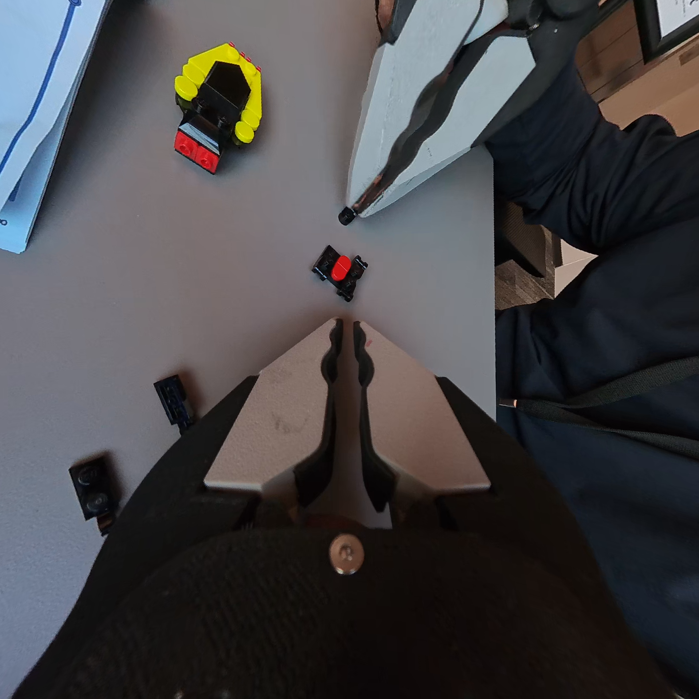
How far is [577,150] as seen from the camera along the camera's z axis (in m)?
0.311

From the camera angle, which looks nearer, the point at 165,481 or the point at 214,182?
the point at 165,481

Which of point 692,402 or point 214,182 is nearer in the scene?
point 214,182

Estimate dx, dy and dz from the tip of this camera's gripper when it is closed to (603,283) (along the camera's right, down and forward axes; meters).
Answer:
(0.239, -0.047, 0.124)

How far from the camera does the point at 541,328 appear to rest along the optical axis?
0.308 m

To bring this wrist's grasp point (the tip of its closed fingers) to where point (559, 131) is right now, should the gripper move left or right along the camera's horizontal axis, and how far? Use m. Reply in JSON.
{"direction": "right", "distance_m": 0.207}

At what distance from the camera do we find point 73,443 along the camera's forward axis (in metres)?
0.090

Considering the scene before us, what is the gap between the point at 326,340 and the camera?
113 millimetres

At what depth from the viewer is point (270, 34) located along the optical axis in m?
0.163

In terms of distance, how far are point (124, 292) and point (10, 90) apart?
0.200ft

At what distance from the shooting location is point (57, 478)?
0.086m

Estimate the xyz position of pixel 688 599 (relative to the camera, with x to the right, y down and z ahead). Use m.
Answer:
(0.215, 0.159, 0.186)

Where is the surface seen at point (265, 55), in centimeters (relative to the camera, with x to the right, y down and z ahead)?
(-4.5, -15.9, 15.9)

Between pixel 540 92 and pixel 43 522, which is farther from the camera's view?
pixel 540 92

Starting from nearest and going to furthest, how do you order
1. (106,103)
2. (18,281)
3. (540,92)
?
1. (18,281)
2. (106,103)
3. (540,92)

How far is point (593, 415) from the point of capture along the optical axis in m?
0.248

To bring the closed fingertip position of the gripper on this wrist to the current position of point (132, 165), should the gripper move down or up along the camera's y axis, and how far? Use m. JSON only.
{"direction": "up", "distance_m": 0.055}

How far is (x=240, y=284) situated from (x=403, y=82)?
11.3 cm

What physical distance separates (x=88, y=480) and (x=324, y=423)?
7.4 cm

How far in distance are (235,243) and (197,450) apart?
9.4 centimetres

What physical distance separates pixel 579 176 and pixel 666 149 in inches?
2.54

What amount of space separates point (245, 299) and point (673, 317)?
0.321 meters

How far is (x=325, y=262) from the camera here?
0.153 meters

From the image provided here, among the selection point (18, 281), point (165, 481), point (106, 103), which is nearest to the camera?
point (165, 481)

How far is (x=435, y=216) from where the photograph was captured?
0.230m

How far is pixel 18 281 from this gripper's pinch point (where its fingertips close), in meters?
0.118

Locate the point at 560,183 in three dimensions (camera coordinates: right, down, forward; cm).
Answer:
(24.0, -18.9, 33.5)
